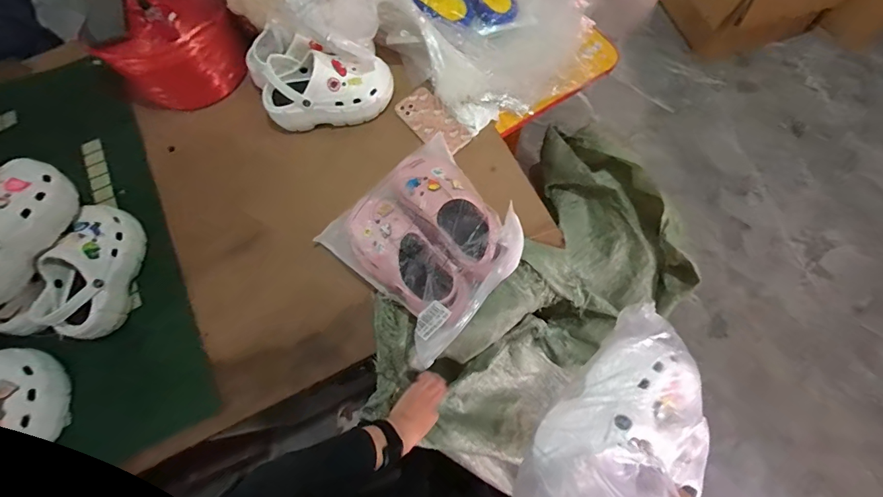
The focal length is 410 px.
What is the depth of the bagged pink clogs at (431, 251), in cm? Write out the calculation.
Endpoints: (440, 134), (418, 369)
Actual size ≈ 38.8 cm
Size in pixels = √((440 − 418)² + (369 − 134)²) = 236 px
Depth = focal length × actual size / size in pixels = 410 × 38.8 / 236 = 67.4 cm
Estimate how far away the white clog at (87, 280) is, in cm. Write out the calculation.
Endpoints: (86, 205), (86, 339)
Actual size ≈ 23.4 cm
Size in pixels = 339 − 205 = 134 px
Depth = focal length × actual size / size in pixels = 410 × 23.4 / 134 = 71.6 cm
